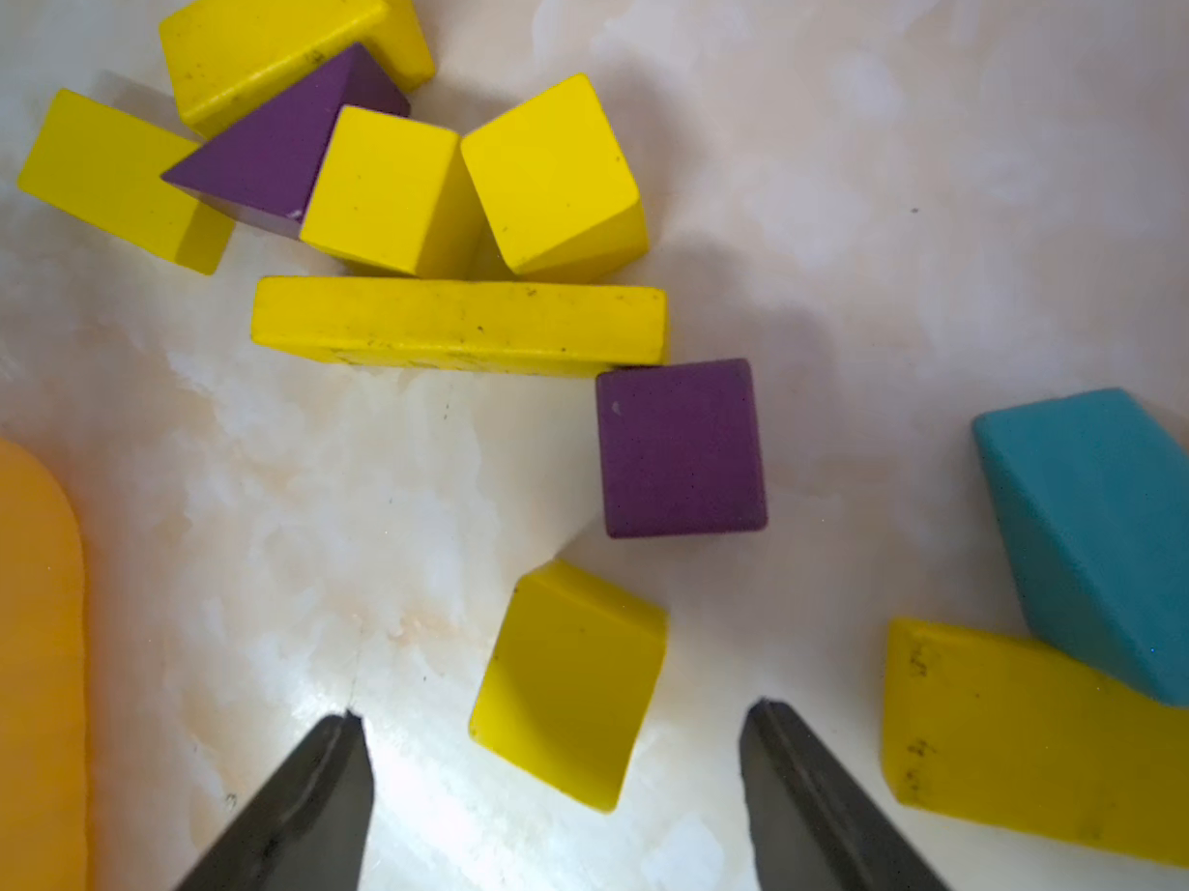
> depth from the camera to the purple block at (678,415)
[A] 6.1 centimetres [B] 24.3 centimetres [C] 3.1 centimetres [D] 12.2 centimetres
D
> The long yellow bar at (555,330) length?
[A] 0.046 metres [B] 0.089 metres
B
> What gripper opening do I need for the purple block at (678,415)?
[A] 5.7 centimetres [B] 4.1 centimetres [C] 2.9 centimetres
C
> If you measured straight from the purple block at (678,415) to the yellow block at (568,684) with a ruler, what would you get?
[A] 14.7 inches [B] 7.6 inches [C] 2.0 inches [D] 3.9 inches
C
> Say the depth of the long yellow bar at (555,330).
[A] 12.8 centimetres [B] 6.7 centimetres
A
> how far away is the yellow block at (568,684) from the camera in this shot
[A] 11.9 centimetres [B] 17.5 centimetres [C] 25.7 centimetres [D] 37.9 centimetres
A
